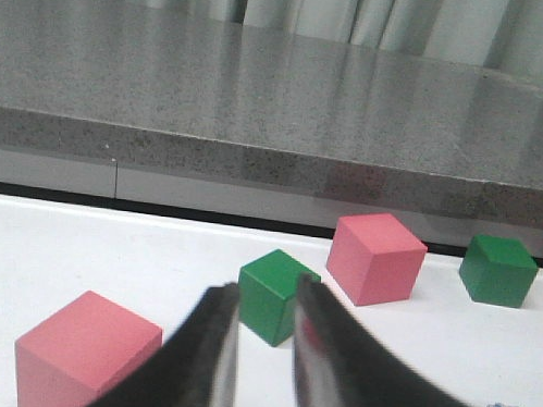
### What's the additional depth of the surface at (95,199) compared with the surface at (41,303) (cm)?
Subtracting the depth of the surface at (41,303) from that of the surface at (95,199) gives 14.0 cm.

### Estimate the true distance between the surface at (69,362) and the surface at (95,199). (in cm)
A straight line from the surface at (69,362) to the surface at (95,199) would be 28.7 cm long.

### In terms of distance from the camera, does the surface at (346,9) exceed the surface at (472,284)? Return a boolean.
True

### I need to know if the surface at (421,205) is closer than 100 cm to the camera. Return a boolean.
True

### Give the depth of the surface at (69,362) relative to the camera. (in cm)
The camera depth at the surface at (69,362) is 30.3 cm.

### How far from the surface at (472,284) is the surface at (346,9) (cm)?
The surface at (346,9) and the surface at (472,284) are 72.9 cm apart.

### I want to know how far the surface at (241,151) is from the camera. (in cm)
The camera sees the surface at (241,151) at a depth of 53.0 cm.

